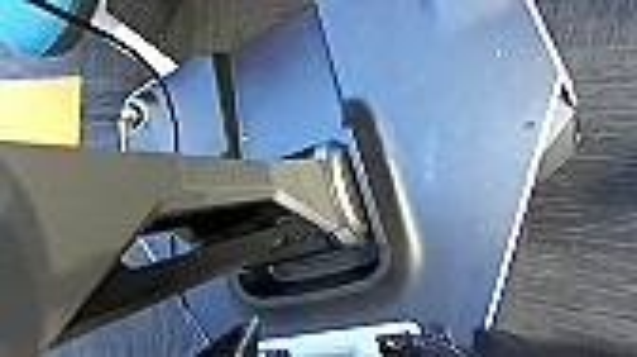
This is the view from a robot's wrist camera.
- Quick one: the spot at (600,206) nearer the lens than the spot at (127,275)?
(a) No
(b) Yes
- a
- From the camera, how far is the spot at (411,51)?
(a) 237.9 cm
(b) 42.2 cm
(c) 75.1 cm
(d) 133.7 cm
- b
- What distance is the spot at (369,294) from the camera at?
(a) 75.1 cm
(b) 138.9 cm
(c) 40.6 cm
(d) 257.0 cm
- c
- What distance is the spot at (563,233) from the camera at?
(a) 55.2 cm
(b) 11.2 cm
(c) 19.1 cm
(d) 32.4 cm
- a
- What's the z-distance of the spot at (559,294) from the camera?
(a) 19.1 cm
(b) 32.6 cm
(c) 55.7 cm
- c
